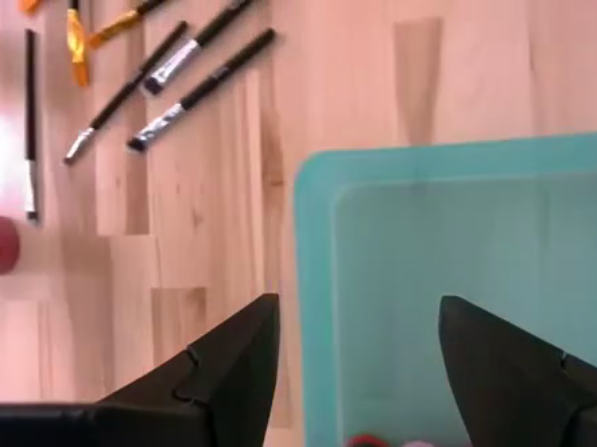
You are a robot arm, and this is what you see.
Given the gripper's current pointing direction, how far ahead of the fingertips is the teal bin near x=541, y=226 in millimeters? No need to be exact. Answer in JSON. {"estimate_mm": 160}
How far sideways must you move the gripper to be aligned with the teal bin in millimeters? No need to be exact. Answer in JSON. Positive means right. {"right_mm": 127}
